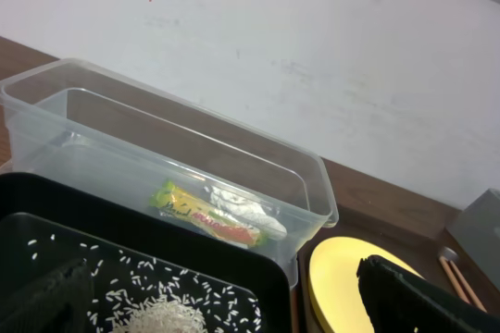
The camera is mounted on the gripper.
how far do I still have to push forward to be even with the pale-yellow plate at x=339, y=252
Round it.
Approximately 22 centimetres.
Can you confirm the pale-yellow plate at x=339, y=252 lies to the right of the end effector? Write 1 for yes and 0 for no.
1
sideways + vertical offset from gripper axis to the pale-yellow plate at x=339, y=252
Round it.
Right by 14 centimetres / down by 19 centimetres.
